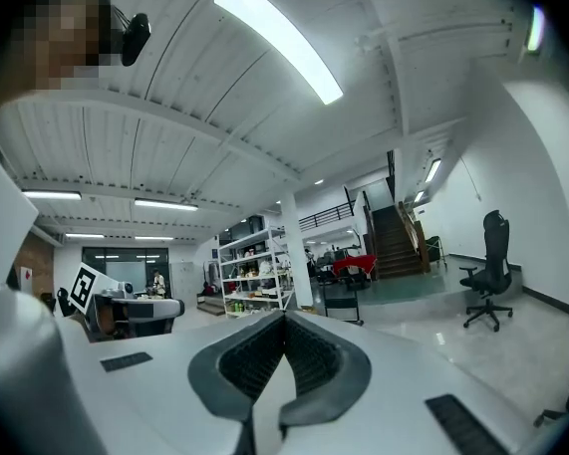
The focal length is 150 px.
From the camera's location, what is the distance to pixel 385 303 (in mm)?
1876

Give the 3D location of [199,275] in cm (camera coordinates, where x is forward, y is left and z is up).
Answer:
(570.7, 360.5, -199.1)

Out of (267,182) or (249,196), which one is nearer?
(267,182)

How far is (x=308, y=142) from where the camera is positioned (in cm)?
213.6

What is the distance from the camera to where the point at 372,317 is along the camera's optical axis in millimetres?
1917

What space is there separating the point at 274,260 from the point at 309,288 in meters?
0.915

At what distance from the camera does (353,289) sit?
3.232m

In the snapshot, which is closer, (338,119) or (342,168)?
(338,119)

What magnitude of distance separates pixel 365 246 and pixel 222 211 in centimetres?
382.0

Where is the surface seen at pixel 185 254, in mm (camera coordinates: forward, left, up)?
(5519, 4084, -1066)

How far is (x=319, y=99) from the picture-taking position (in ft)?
4.671

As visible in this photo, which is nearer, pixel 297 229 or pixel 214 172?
pixel 214 172

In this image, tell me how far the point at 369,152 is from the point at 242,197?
2.785 metres

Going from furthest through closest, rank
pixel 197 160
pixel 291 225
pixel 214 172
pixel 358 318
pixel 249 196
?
1. pixel 249 196
2. pixel 291 225
3. pixel 214 172
4. pixel 197 160
5. pixel 358 318

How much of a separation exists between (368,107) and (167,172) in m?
3.086

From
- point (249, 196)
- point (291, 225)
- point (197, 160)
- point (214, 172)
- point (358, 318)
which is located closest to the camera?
point (358, 318)

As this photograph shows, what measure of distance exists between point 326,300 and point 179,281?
563.6cm

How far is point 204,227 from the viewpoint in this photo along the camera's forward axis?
16.403ft

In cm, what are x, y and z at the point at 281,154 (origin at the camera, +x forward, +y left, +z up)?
(232.5, 5.0, 118.1)

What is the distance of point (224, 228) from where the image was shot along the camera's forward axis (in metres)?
4.682

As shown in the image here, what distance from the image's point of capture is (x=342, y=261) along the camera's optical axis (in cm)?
314.5

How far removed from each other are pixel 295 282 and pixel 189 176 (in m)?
2.706

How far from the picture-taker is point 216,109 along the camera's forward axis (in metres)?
1.344
